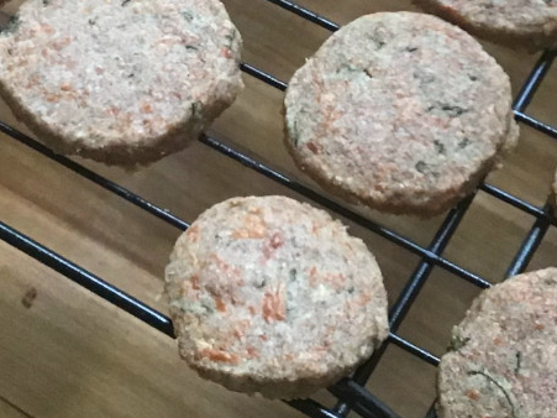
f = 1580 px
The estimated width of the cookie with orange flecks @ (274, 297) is 4.6 cm.
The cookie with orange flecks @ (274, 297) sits 31.6 cm from the camera.
